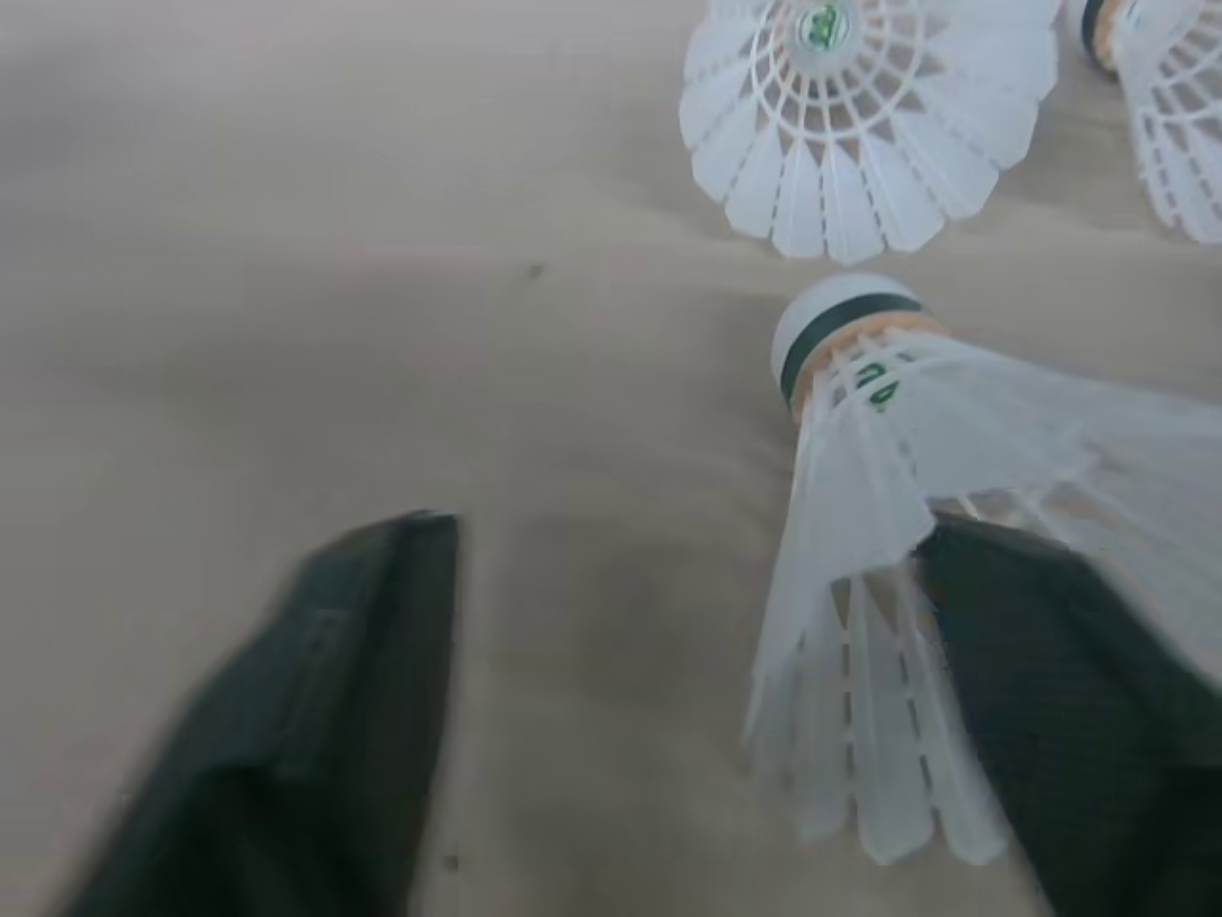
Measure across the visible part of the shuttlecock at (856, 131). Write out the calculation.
Actual span ~ 6.5 cm
Edges: (682, 131), (1032, 131)
Span in the image = 1032 - 682 = 350 px
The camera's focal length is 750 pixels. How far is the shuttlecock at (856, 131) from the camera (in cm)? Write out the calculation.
Depth = focal length * actual span / span in the image = 750 * 6.5 / 350 = 13.9 cm
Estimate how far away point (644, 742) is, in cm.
9.8
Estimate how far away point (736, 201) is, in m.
0.15
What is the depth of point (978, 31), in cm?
13.7
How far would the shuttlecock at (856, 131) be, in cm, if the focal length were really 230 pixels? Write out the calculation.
Depth = focal length * actual span / span in the image = 230 * 6.5 / 350 = 4.3 cm
